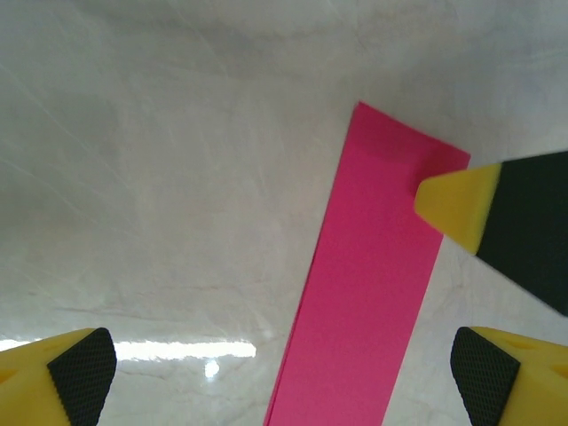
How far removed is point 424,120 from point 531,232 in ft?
0.335

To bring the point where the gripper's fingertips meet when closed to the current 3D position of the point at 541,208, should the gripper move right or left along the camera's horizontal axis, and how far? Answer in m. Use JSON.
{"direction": "right", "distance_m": 0.088}

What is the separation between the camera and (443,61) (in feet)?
0.652

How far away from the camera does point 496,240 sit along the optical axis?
0.405ft

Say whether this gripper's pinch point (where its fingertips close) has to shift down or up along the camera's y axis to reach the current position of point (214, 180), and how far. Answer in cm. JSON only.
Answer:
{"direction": "up", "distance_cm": 4.9}

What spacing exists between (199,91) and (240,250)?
6.9 cm

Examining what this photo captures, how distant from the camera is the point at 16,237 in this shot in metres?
0.115

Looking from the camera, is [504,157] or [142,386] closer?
[142,386]

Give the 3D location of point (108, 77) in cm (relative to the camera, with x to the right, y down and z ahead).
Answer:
(-5.9, -4.7, 11.9)

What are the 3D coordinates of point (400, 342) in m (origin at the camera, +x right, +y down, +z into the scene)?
(0.081, 0.085, 0.231)

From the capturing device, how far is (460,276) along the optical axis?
0.823 feet

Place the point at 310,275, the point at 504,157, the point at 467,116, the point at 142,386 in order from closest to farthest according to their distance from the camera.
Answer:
the point at 142,386
the point at 310,275
the point at 467,116
the point at 504,157

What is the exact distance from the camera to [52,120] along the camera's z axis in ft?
0.374

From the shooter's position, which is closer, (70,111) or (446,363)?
(70,111)

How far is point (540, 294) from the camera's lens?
117mm

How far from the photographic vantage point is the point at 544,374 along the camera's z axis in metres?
0.066

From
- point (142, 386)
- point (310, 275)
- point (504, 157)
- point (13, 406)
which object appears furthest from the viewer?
point (504, 157)

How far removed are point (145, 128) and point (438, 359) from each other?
25.6 centimetres

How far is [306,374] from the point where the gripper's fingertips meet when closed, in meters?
0.116

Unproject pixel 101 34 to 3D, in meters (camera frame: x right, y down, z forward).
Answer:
(-0.060, -0.060, 0.116)

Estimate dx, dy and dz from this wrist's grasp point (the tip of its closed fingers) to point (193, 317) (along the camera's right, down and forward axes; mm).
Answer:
(-39, 10, 61)

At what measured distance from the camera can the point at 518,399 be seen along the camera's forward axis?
0.069m

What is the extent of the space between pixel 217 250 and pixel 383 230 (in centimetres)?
10.0

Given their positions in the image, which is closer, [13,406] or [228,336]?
[13,406]

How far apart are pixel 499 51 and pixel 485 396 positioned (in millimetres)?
225

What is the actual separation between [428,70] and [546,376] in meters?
0.174

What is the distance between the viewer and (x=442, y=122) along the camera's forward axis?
0.208 meters
